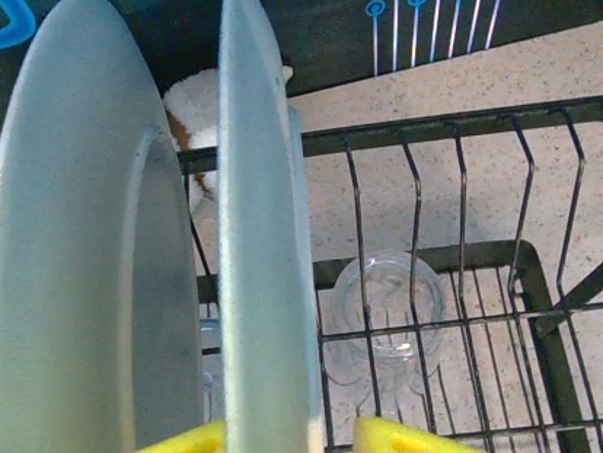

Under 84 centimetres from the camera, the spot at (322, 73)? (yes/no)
Yes
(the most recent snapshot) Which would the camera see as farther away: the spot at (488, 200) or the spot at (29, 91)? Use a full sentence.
Between the spot at (29, 91) and the spot at (488, 200), the one that lies farther from the camera is the spot at (488, 200).
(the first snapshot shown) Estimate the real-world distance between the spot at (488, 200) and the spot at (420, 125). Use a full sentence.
Measured in 3D, the distance from the spot at (488, 200) to the spot at (420, 125) is 27.1 centimetres.
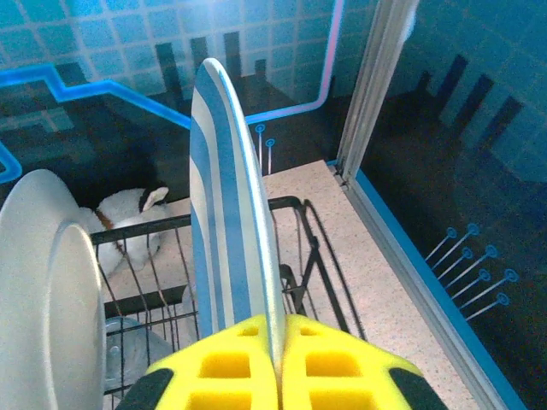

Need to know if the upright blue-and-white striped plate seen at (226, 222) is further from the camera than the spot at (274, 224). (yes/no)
No
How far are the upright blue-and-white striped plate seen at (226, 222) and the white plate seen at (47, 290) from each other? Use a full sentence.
Measured point to point, the upright blue-and-white striped plate seen at (226, 222) and the white plate seen at (47, 290) are 9.4 centimetres apart.
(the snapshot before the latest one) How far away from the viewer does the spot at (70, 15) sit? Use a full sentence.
Seen from the camera, the spot at (70, 15) lies at a depth of 11.4 centimetres.
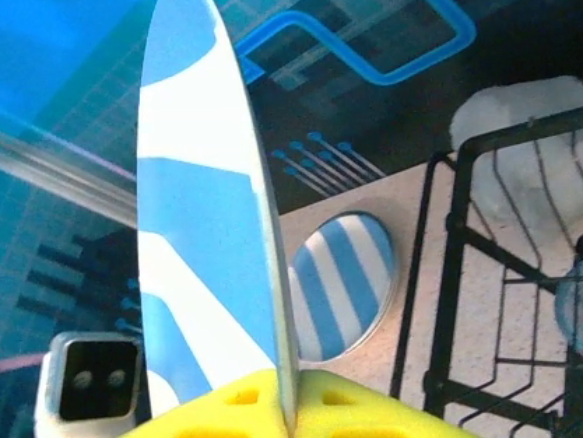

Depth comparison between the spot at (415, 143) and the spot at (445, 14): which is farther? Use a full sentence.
As for the spot at (415, 143) and the spot at (445, 14), the farther away is the spot at (415, 143).
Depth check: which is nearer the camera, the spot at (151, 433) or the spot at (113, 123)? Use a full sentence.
Looking at the spot at (151, 433) and the spot at (113, 123), what sits nearer the lens is the spot at (151, 433).
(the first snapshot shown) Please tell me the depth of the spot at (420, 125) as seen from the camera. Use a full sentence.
The spot at (420, 125) appears at a camera distance of 24.6 centimetres.
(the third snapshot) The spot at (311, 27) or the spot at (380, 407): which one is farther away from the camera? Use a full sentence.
Between the spot at (311, 27) and the spot at (380, 407), the one lying at greater depth is the spot at (311, 27).
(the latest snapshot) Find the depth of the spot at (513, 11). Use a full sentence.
Measured from the camera, the spot at (513, 11) is 49.4 centimetres away.
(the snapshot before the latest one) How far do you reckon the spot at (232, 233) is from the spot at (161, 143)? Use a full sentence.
The real-world distance between the spot at (232, 233) and the spot at (161, 143) is approximately 41.7 centimetres.
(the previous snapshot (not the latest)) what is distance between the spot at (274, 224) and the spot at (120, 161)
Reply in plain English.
Straight-line distance, the spot at (274, 224) to the spot at (120, 161): 27.4 centimetres.
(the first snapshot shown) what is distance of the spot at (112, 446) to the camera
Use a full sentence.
The spot at (112, 446) appears at a camera distance of 9.3 centimetres.
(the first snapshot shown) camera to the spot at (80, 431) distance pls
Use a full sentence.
As far as I can tell, the spot at (80, 431) is 8.5 centimetres from the camera.
